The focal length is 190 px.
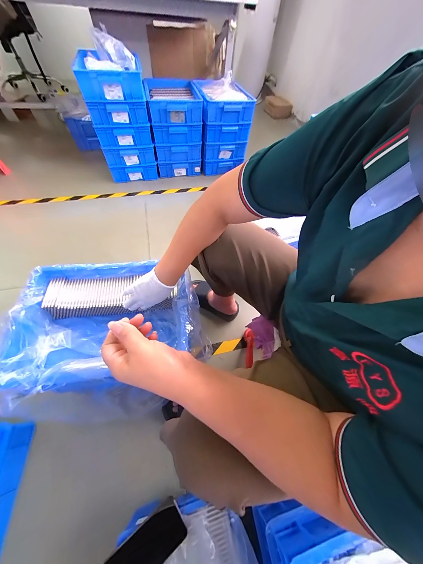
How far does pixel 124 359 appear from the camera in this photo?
0.22 meters

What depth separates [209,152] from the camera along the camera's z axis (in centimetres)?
124.0

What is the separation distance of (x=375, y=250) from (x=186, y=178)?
1.38 m

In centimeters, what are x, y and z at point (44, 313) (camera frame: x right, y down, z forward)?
(-44.7, 8.3, 50.7)

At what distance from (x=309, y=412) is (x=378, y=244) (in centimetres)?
20.5

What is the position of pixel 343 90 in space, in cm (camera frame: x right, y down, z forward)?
(107.4, -155.9, 154.3)

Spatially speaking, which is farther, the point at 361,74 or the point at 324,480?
the point at 361,74

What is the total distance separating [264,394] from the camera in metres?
0.24

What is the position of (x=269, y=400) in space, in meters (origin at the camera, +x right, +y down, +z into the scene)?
(0.071, 0.144, 0.231)

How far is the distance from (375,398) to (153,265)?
0.54 meters

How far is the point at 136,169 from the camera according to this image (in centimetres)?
120.2

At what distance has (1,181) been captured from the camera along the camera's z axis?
3.669 ft

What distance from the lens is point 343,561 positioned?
0.950ft

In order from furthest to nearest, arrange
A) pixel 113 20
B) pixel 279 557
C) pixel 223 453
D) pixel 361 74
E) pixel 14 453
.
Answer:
pixel 361 74, pixel 113 20, pixel 14 453, pixel 279 557, pixel 223 453

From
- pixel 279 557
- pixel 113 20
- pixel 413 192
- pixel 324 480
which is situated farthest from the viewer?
pixel 113 20

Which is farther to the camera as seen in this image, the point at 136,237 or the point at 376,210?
the point at 136,237

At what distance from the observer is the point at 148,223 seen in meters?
1.02

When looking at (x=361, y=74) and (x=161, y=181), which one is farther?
(x=361, y=74)

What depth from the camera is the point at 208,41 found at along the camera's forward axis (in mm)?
1434

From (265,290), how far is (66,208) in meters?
1.27

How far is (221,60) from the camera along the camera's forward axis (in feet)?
4.34

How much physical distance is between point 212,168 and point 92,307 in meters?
1.22

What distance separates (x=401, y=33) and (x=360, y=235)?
2307mm
